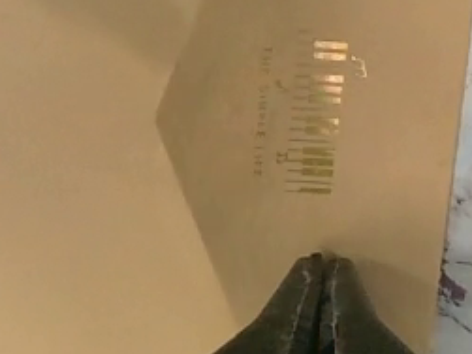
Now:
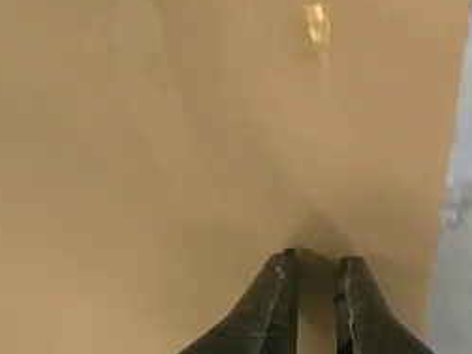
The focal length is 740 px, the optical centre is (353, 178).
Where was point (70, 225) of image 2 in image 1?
[21, 281]
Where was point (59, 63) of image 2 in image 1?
[27, 148]
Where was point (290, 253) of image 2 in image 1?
moved
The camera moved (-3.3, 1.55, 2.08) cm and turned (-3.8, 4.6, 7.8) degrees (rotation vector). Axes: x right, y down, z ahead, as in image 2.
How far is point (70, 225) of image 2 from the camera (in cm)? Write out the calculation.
Match in image 1: (21, 281)
Lens distortion: small
Without the rotation = (21, 281) rotated by (3.8, -4.6, -7.8) degrees = (-35, 284)
Parallax in x = -35 - 70 = -105 px
Pixels from centre = -35 - 353 = -388 px
Depth = (focal length * move right - pixels from centre * move ahead) / parallax = (740 * (-3.3) - (-388) * 2.08) / (-105) = (-2442 - (-807.04)) / (-105) = -1634.96 / (-105) = 15.6 cm
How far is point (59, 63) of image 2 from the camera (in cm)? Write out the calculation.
Match in image 1: (27, 148)
Lens distortion: small
Without the rotation = (27, 148) rotated by (3.8, -4.6, -7.8) degrees = (-52, 147)
Parallax in x = -52 - 59 = -111 px
Pixels from centre = -52 - 353 = -405 px
Depth = (focal length * move right - pixels from centre * move ahead) / parallax = (740 * (-3.3) - (-405) * 2.08) / (-111) = (-2442 - (-842.4)) / (-111) = -1599.6 / (-111) = 14.4 cm
